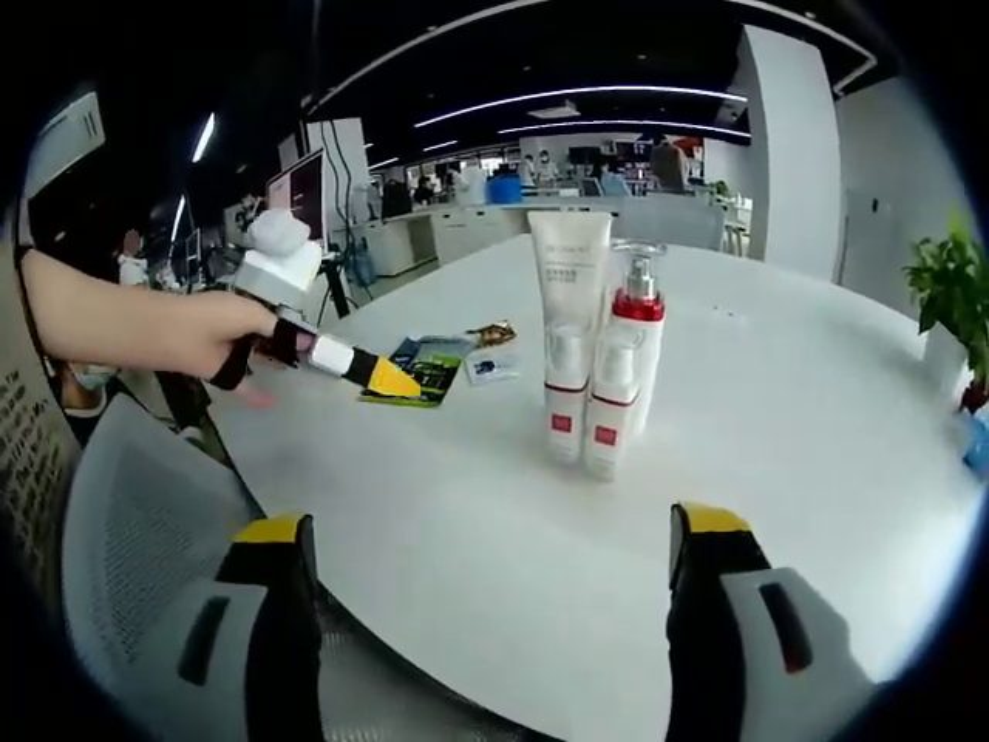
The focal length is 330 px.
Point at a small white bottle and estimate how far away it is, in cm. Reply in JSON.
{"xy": [567, 364], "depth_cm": 20.3}
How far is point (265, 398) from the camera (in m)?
0.40
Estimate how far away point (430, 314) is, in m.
0.57
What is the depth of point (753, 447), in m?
0.22
